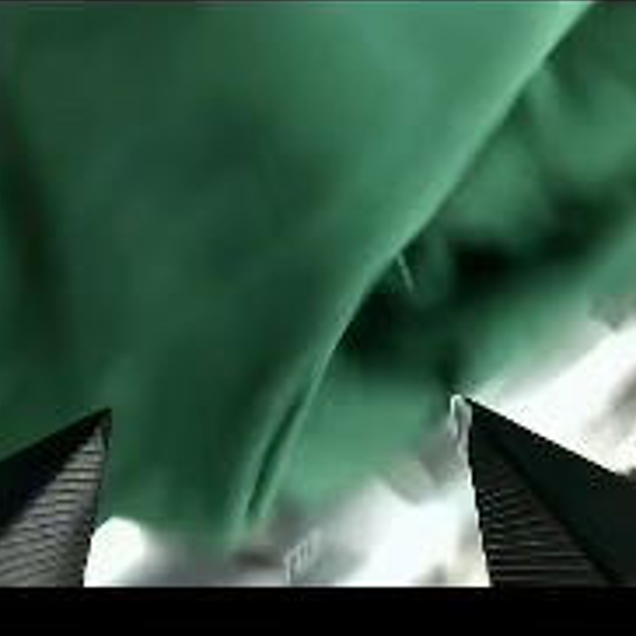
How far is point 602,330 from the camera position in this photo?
64.5 cm

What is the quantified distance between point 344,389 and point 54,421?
6.30 inches

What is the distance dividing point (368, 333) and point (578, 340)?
0.270 meters

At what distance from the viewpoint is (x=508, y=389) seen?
1.776 feet

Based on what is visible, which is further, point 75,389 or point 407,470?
point 407,470

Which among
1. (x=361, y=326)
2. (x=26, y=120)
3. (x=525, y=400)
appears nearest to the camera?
(x=26, y=120)

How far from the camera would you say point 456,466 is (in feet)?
1.653

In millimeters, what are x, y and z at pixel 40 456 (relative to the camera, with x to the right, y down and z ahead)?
(-45, 22, 134)

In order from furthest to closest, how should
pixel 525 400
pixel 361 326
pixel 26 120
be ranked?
pixel 525 400 > pixel 361 326 > pixel 26 120

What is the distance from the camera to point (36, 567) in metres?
0.121

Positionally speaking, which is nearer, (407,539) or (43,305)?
(43,305)

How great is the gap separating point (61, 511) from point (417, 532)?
379 millimetres

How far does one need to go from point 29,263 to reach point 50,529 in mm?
134

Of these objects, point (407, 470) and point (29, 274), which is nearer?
point (29, 274)

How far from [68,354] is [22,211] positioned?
0.048m

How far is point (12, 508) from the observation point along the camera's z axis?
116mm

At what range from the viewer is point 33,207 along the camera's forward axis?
237 millimetres

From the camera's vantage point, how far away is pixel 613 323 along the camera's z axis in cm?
66.2

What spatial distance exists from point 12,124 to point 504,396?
0.388 m

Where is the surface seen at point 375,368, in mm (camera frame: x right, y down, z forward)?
(28, 24, 408)

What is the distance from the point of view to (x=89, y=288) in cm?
25.5

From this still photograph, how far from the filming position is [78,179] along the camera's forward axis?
241mm

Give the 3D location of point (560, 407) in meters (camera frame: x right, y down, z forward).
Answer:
(0.175, 0.064, 0.614)
